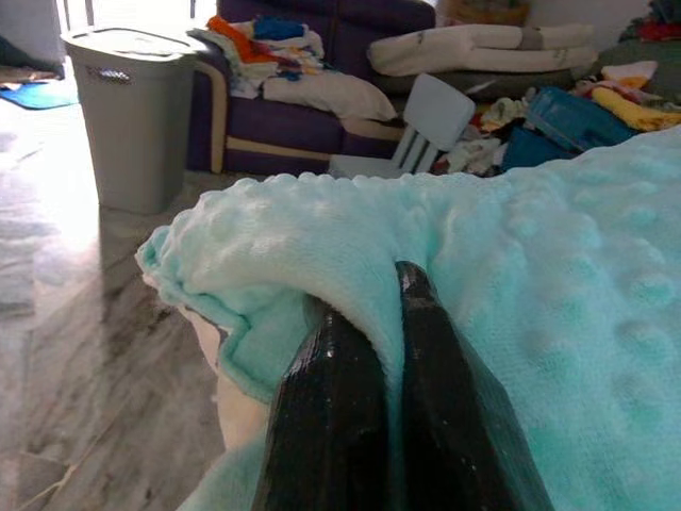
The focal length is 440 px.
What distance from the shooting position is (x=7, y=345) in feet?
3.454

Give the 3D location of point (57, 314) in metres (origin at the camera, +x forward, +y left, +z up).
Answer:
(1.158, 0.782, -0.163)

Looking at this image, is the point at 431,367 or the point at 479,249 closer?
the point at 431,367

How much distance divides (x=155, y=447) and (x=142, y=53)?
3.765ft

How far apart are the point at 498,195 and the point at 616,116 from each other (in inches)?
46.31

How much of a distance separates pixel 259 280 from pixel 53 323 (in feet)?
4.251

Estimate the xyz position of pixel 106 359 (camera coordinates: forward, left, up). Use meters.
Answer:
(1.080, 0.605, -0.265)

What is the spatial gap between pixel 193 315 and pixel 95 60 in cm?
148.3

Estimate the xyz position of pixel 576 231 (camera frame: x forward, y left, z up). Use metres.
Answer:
(0.124, -0.066, 0.007)

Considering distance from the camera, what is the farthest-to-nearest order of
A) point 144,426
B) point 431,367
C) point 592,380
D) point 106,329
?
point 106,329, point 144,426, point 592,380, point 431,367

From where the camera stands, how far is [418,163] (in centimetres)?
163.8

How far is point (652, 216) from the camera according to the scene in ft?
0.432

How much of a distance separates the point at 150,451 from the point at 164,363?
23.7 centimetres

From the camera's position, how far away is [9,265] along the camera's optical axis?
4.132 ft

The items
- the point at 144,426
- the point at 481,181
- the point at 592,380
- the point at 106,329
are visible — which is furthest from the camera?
the point at 106,329

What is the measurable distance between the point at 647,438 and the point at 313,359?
65 millimetres

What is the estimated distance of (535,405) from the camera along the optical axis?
0.270ft

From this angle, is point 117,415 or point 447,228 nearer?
point 447,228

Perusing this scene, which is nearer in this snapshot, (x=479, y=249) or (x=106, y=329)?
(x=479, y=249)

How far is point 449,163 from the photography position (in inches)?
60.18

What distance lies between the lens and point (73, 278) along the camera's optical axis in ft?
4.185

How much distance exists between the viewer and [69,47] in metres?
1.276

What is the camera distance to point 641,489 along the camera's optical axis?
76mm
